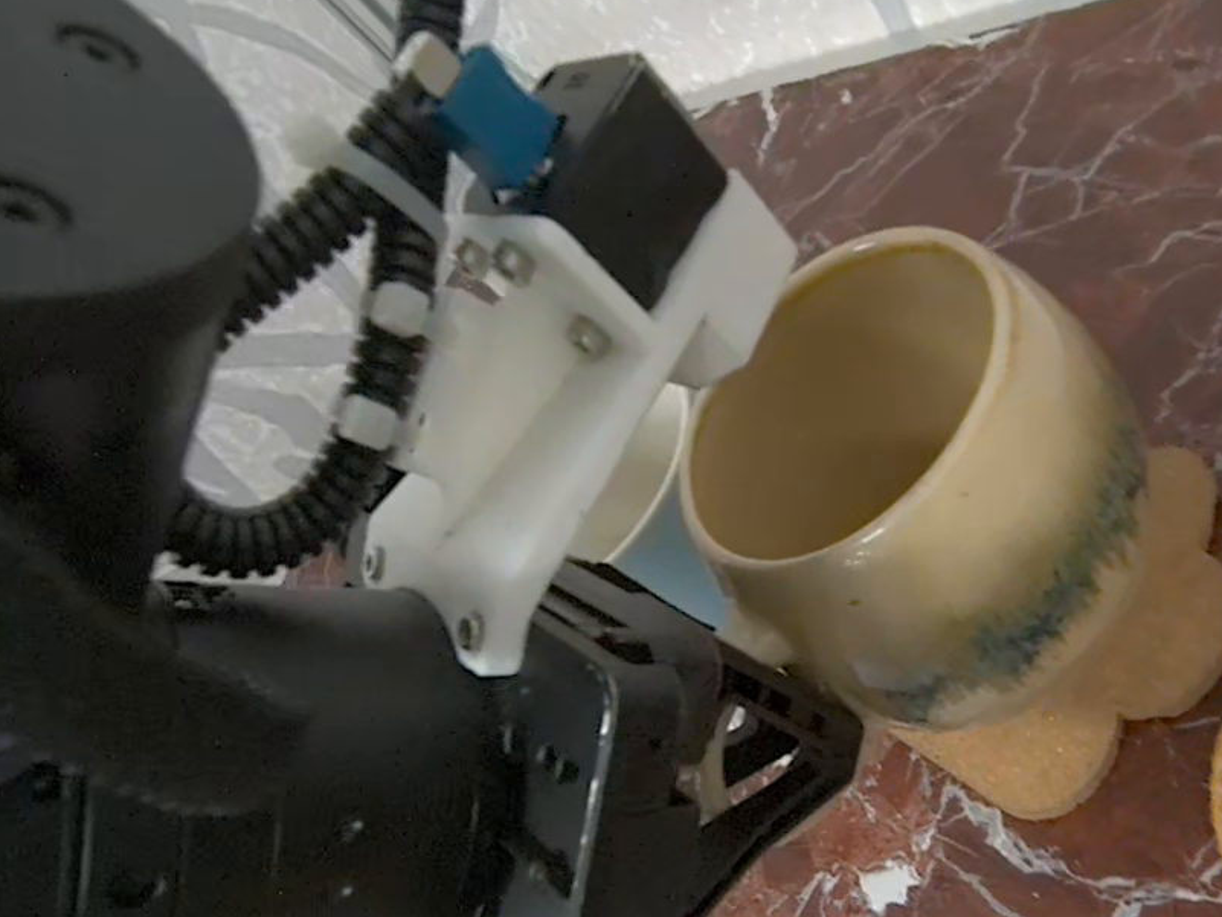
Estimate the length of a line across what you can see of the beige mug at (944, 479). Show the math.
True size ≈ 8.7 cm
Edge pixels: (806, 669), (1068, 312)
Size in pixels = √((1068 − 806)² + (669 − 312)²) = 443 px
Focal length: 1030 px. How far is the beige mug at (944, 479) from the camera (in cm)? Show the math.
Distance from the camera = focal length × true size ÷ size in pixels = 1030 × 8.7 ÷ 443 = 20.2 cm
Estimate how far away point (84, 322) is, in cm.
7.4
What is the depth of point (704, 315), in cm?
17.7
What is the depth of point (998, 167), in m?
0.451
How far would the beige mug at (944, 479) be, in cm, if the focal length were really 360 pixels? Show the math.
Distance from the camera = focal length × true size ÷ size in pixels = 360 × 8.7 ÷ 443 = 7.1 cm
